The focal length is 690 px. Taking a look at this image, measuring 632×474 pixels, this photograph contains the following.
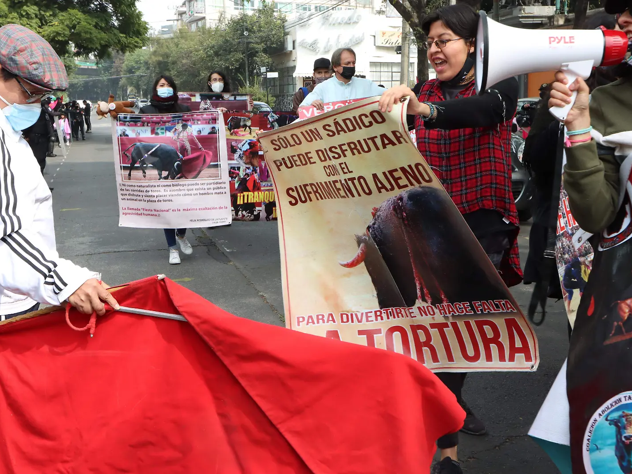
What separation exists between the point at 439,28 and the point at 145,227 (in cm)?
464

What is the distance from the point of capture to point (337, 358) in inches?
78.0

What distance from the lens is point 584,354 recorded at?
2089 mm

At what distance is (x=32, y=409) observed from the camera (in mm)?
2101

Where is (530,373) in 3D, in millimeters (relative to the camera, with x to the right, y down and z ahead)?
(1339, 856, 4351)

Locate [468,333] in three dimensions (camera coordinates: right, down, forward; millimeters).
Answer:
(687, 438, 3128)

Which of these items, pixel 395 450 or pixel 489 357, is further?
pixel 489 357

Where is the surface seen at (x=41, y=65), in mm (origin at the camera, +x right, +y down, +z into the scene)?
(-977, -608, 2394)

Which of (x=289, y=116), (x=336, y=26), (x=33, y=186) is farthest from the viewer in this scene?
(x=336, y=26)

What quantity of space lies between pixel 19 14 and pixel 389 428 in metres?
36.8

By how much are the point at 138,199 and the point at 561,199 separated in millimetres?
4880

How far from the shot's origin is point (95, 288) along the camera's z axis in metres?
2.07

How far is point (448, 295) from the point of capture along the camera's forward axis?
308 centimetres

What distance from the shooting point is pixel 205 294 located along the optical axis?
6.08 m

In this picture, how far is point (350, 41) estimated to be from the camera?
198ft

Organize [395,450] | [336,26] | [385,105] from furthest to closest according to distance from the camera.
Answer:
1. [336,26]
2. [385,105]
3. [395,450]

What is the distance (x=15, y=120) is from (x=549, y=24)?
26096 millimetres

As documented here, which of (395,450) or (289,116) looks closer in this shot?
(395,450)

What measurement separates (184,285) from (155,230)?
298cm

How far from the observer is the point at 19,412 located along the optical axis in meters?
2.11

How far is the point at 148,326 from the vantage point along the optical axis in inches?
83.8

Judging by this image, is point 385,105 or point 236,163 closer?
point 385,105

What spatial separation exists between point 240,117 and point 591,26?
517 centimetres
